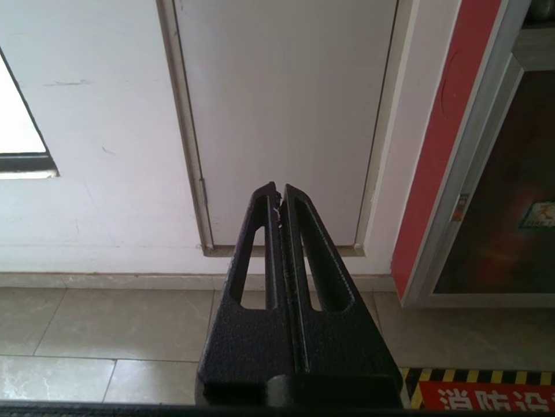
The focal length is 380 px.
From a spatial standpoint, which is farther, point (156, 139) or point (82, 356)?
point (82, 356)

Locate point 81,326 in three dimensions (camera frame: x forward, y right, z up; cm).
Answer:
(132.6, -72.6, -43.6)

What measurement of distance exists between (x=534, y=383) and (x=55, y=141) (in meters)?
1.584

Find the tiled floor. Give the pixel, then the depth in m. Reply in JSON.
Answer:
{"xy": [48, 324], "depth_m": 1.334}

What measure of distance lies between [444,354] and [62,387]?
1.246 meters

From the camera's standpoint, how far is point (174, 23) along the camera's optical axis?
87.1cm

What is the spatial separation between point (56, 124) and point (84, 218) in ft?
1.174

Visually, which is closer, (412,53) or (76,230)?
(412,53)

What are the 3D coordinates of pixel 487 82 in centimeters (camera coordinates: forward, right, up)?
(75.3, 39.9, 24.1)

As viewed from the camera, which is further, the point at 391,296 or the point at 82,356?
the point at 391,296

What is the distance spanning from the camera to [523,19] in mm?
682

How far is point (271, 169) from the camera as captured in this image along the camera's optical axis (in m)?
1.138

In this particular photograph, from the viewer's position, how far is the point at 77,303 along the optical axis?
1399mm

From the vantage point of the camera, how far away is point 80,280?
143.0 cm

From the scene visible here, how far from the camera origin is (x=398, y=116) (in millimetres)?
992

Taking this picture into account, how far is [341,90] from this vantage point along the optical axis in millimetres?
982

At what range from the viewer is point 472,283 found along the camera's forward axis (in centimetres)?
114.1

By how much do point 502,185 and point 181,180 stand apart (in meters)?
0.839
